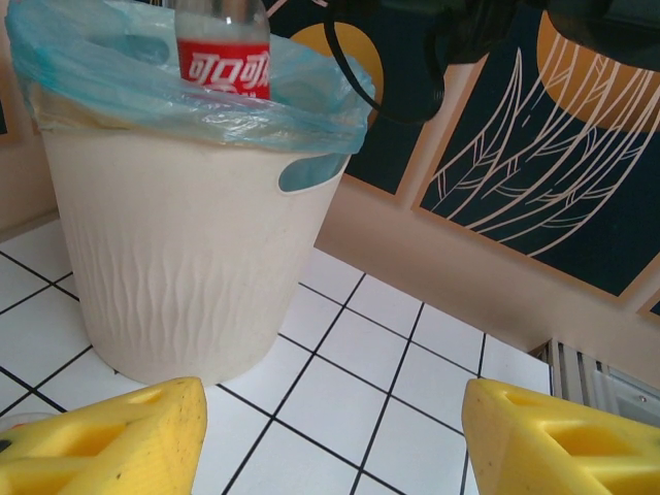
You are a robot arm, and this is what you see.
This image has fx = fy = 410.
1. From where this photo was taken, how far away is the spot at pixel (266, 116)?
The estimated depth of the spot at pixel (266, 116) from the camera is 23.8 cm.
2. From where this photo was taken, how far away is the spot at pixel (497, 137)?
The estimated depth of the spot at pixel (497, 137) from the camera is 54.7 cm.
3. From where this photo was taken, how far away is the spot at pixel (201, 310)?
The estimated depth of the spot at pixel (201, 310) from the camera is 33.3 cm.
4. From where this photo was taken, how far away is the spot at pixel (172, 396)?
The estimated depth of the spot at pixel (172, 396) from the camera is 8.0 cm.
